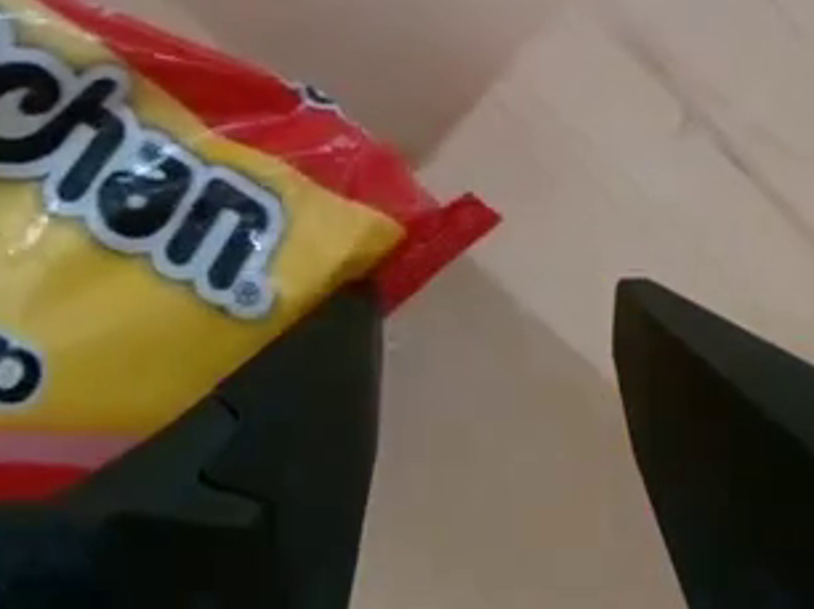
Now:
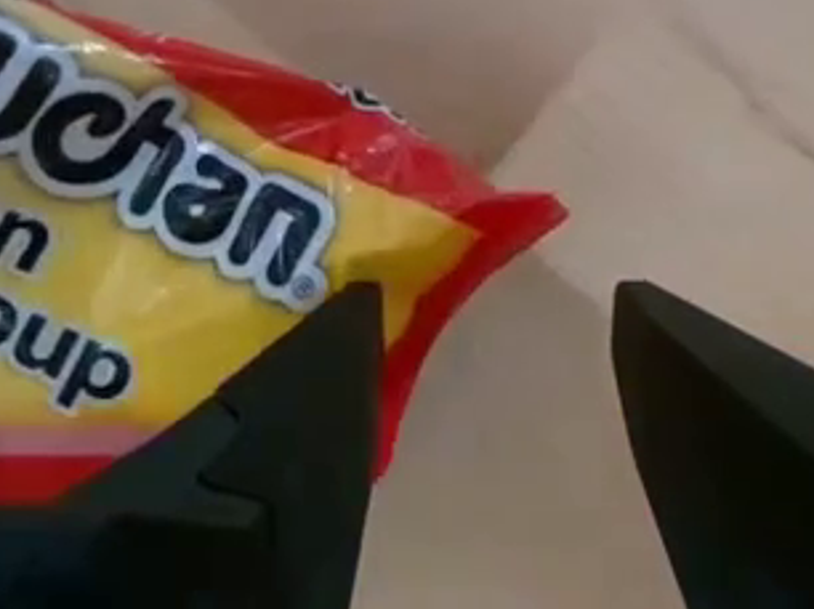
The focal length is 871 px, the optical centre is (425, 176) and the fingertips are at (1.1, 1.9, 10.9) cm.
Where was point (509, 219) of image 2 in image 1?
[450, 228]
